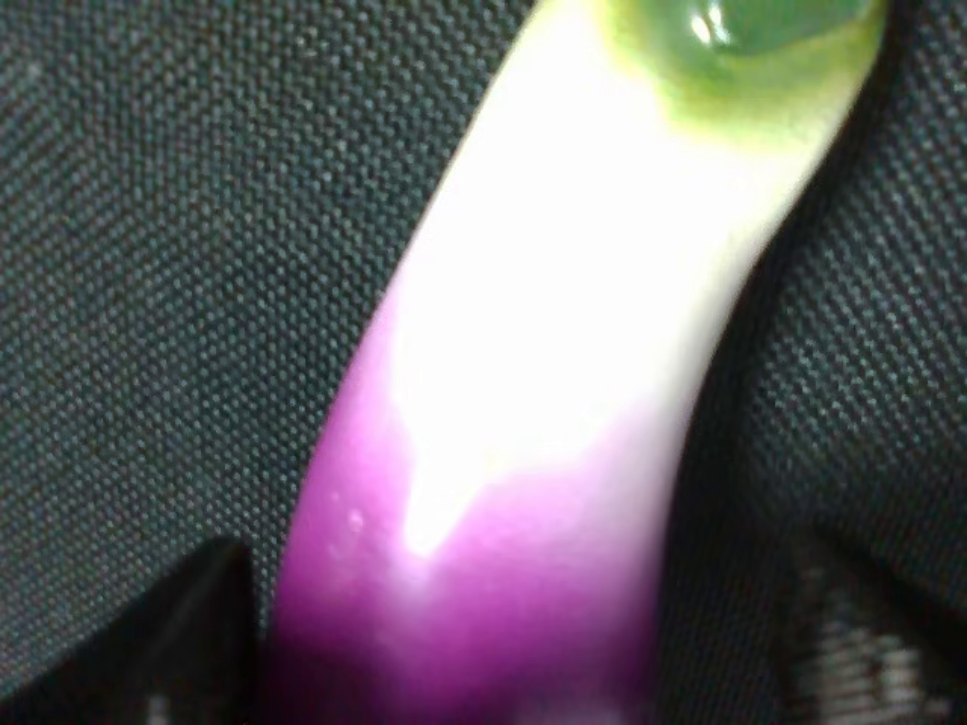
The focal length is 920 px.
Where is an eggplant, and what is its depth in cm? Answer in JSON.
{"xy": [469, 574], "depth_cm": 8.7}
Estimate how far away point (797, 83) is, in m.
0.082
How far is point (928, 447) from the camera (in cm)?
12.3
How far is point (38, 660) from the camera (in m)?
0.152
